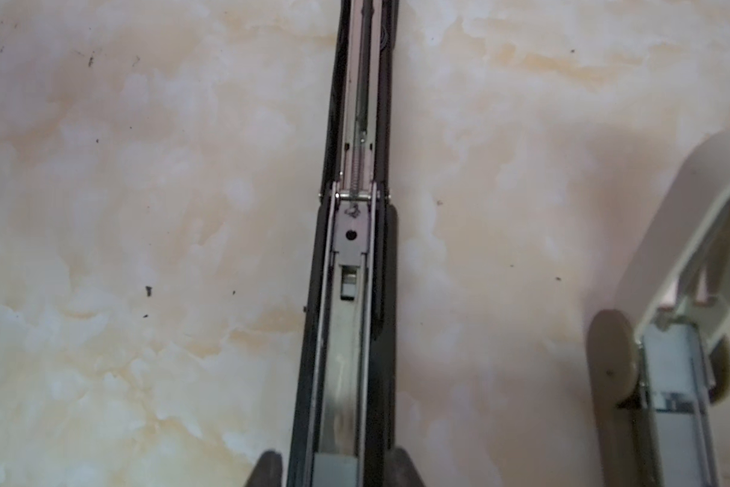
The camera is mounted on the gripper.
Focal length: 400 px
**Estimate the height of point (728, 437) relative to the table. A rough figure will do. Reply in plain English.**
It's 0.00 meters up.

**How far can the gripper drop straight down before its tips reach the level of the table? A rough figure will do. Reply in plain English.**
The tips are 0.05 meters up.

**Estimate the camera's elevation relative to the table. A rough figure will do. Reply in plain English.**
The camera is at 0.15 meters.

